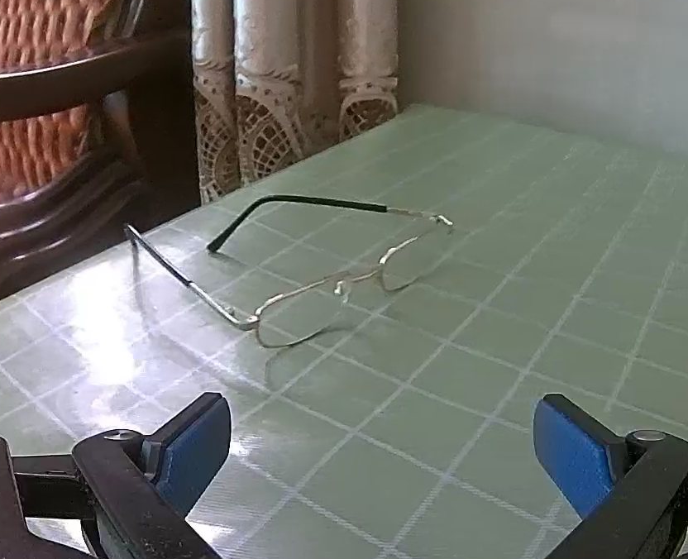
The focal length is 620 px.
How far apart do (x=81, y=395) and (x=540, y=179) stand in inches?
12.93

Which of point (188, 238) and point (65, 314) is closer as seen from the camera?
point (65, 314)

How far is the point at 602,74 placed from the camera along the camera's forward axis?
1.666 ft

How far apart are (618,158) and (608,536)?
0.453 metres

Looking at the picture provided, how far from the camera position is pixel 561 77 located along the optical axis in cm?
53.4

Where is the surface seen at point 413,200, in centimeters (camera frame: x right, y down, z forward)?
(4.3, -5.0, 38.7)

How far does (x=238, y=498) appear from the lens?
189 millimetres

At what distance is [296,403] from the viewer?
228 mm

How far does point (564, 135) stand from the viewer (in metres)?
0.506

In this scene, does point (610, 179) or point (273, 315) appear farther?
point (610, 179)

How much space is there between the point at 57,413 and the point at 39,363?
1.47 inches

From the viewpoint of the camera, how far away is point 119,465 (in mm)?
90

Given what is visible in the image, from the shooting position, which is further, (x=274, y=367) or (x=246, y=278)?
(x=246, y=278)

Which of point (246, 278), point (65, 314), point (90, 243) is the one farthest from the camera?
point (90, 243)

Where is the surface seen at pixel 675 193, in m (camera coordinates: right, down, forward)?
(0.236, -0.061, 0.396)

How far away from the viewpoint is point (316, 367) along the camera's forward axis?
0.247m

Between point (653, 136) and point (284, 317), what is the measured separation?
0.406m

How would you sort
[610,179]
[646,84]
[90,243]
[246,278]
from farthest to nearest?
1. [90,243]
2. [646,84]
3. [610,179]
4. [246,278]

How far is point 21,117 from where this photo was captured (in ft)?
1.689

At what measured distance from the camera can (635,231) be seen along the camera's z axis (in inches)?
13.60

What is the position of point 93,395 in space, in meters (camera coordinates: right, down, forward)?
(-0.100, 0.047, 0.230)

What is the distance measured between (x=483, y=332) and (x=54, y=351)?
7.47 inches

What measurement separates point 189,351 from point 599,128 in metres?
0.442
